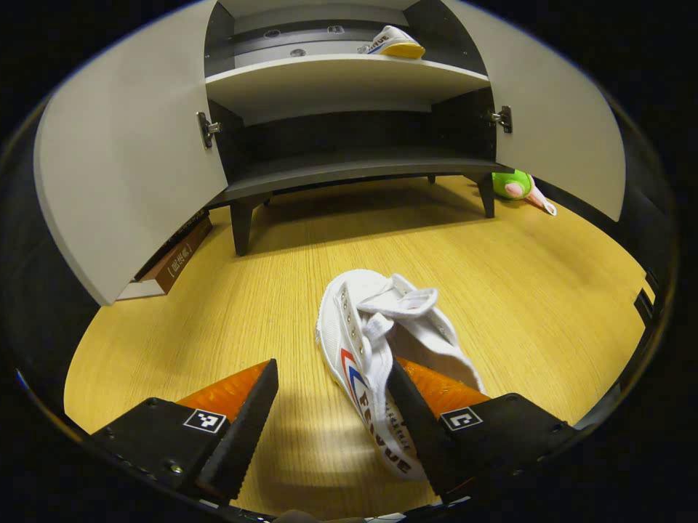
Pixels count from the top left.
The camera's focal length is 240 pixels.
Prompt: Is the point at (x=390, y=152) nearer the camera than the point at (x=371, y=110) is? Format: JSON
Response: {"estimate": true}

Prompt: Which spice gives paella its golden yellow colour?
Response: saffron

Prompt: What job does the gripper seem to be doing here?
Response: putting shoes away in a cabinet

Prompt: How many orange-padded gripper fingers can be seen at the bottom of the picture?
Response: There are two orange-padded gripper fingers.

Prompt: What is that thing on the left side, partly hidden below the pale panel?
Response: It is a brown, box-like or book-like object with pale lettering on it.

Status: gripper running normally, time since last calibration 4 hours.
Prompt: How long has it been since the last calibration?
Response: 4 hours

